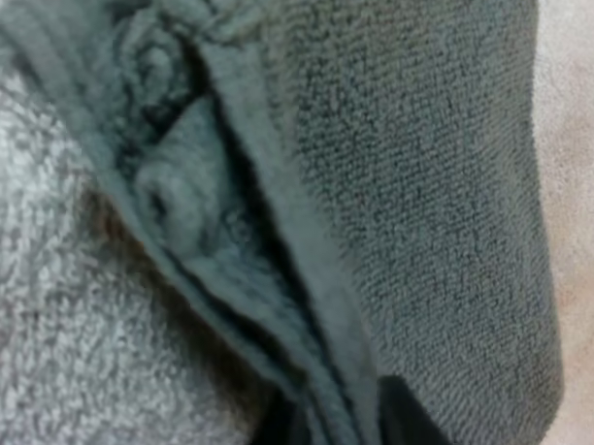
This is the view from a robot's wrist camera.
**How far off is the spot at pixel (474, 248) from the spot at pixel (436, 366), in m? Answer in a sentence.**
The distance is about 0.029 m.

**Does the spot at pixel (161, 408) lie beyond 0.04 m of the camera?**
Yep

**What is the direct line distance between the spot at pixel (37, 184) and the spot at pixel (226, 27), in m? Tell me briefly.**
Looks like 0.038 m.

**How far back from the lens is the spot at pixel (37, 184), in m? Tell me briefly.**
Somewhere near 0.083 m.

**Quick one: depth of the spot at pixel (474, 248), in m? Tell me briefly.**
Approximately 0.139 m.

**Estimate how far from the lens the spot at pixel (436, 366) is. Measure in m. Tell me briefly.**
0.133 m or so.

